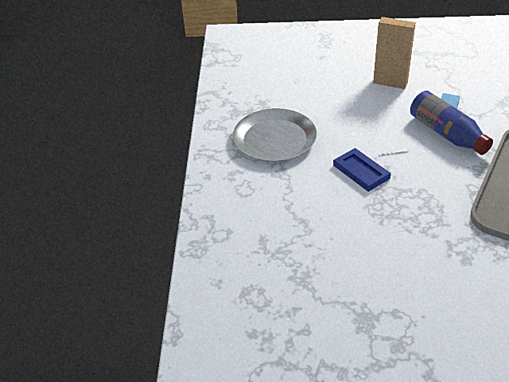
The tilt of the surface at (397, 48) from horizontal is 90 deg.
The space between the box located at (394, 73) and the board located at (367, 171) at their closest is 7.9in.
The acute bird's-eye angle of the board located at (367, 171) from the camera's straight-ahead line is 34 deg.
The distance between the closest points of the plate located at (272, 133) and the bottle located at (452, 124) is 6.4in.
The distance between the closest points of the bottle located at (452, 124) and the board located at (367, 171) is 4.9in.
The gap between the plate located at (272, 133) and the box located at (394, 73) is 6.6in.
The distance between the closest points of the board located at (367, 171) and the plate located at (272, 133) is 1.8in.
